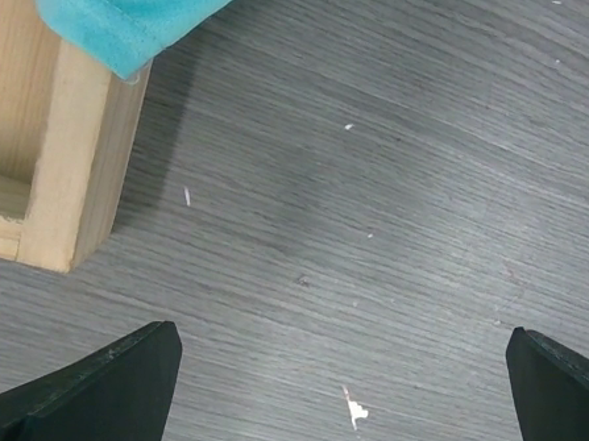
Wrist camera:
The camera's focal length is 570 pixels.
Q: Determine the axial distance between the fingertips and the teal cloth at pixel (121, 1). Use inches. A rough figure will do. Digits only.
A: 3
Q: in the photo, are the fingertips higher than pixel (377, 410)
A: Yes
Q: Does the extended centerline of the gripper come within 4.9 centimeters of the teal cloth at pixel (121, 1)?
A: No
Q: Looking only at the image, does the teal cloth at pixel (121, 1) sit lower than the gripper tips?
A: No
